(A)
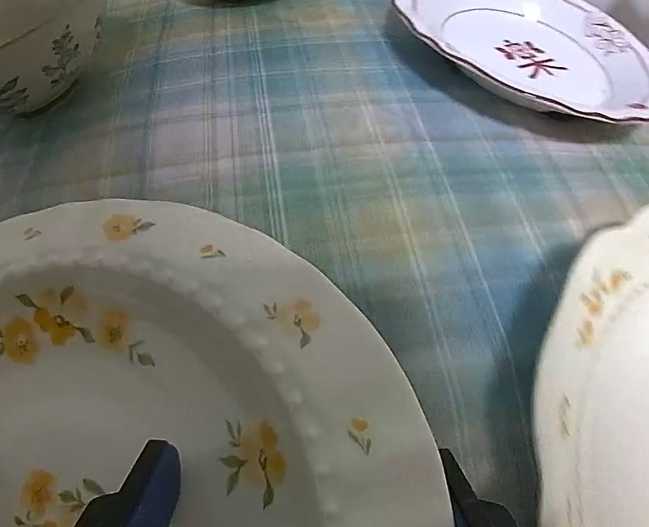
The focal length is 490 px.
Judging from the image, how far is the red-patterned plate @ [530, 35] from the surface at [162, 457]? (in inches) The red-patterned plate @ [530, 35] and the surface at [162, 457] sit about 12.8 inches from each other.
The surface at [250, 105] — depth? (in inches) The camera sees the surface at [250, 105] at a depth of 9.3 inches.
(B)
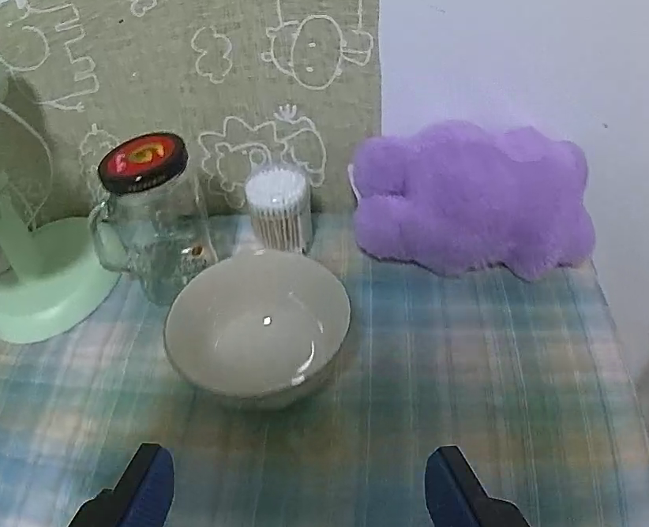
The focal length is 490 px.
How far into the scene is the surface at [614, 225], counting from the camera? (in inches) Seen from the camera, the surface at [614, 225] lies at a depth of 19.3 inches.
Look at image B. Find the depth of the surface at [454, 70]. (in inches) The camera is separated from the surface at [454, 70] by 15.5 inches.
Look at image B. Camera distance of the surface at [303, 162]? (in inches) The surface at [303, 162] lies at roughly 18.5 inches from the camera.
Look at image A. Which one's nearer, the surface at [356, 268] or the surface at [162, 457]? From the camera's viewpoint, the closer of the surface at [356, 268] and the surface at [162, 457] is the surface at [162, 457].
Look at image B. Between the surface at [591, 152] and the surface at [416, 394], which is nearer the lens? The surface at [416, 394] and the surface at [591, 152] differ in depth, and the closer of them is the surface at [416, 394].
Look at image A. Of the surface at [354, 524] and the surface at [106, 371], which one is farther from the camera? Looking at the surface at [106, 371] and the surface at [354, 524], the one further back is the surface at [106, 371].
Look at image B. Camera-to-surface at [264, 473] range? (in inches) The image puts the surface at [264, 473] at a depth of 12.0 inches.
